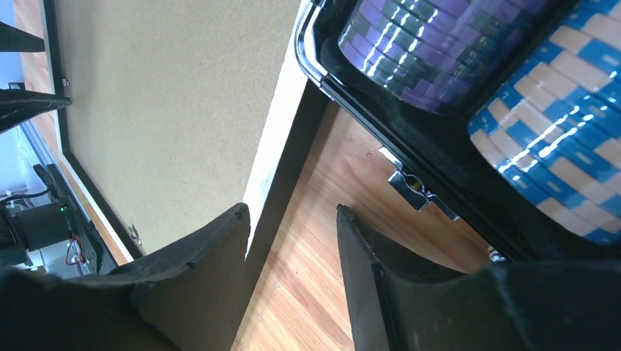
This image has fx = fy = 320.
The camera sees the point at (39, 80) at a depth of 45 centimetres.
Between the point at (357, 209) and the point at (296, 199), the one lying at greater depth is the point at (296, 199).
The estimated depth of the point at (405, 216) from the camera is 13 centimetres.
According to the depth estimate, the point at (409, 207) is 13 centimetres from the camera.
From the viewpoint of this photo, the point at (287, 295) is 20 centimetres away.
